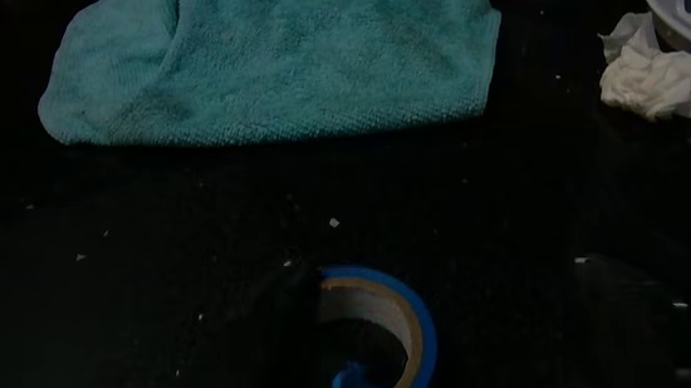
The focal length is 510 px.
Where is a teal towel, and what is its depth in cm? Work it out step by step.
Position in the image: (278, 44)
Edges: (58, 47), (495, 47)
Size in the image = 495 - 58 = 437 px
Actual size: about 23.2 cm
Distance = focal length * actual size / size in the image = 510 * 23.2 / 437 = 27.1 cm
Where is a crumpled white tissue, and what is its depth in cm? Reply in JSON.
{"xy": [653, 80], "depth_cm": 23.3}
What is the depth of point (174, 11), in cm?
27.5
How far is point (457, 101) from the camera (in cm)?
23.3
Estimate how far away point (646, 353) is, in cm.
8.0
